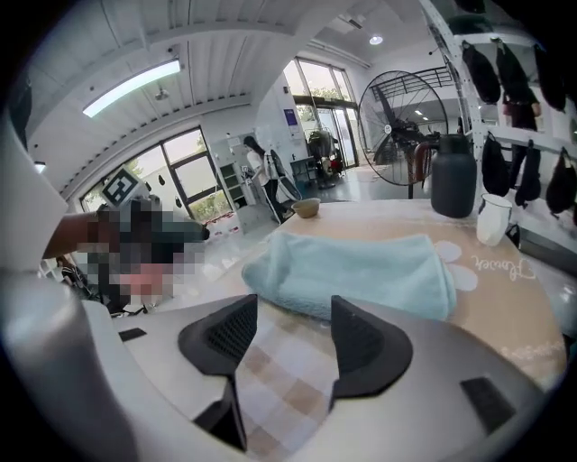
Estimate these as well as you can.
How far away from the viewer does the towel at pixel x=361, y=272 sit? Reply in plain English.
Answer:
That's 0.19 metres.
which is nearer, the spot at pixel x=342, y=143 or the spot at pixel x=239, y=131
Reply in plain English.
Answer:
The spot at pixel x=239, y=131 is closest.
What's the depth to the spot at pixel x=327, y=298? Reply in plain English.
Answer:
Close to 0.17 metres.
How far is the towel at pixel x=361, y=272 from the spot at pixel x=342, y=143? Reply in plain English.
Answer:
Just about 5.31 metres.
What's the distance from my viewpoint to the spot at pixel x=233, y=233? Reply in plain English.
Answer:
Depth: 2.65 metres.
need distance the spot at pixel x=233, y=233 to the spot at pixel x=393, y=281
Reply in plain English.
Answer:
roughly 2.83 metres
